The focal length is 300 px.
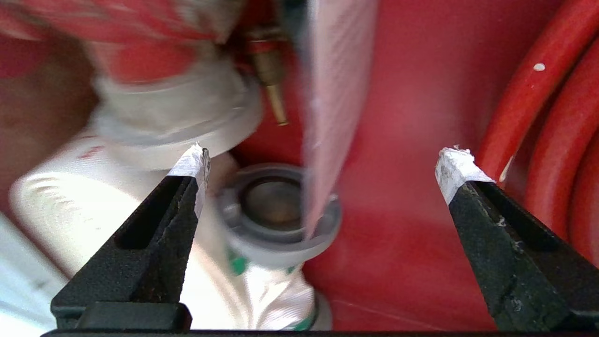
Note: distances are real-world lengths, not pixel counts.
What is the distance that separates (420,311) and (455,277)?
0.308ft

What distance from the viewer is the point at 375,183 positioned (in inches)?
11.51

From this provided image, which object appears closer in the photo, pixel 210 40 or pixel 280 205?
pixel 210 40

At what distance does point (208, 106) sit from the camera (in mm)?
176

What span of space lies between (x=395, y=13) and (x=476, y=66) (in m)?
0.064

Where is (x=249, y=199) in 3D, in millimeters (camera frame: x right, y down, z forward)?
(-46, 25, 262)

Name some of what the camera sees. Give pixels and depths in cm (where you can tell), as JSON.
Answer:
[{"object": "inspection card", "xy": [328, 117]}, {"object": "grey metal hose coupling", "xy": [276, 216], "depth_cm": 25.3}]

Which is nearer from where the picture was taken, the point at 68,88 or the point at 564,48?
the point at 564,48

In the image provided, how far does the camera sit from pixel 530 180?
6.48 inches

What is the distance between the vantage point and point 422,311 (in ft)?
1.340

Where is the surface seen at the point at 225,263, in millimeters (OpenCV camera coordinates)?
(-68, 82, 267)

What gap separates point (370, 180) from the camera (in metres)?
0.292

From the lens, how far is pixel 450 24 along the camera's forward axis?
188 mm

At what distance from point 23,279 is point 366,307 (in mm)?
398

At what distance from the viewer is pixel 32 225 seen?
26.6 cm

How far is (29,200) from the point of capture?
235mm

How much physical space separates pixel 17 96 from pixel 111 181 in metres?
0.132

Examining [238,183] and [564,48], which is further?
[238,183]
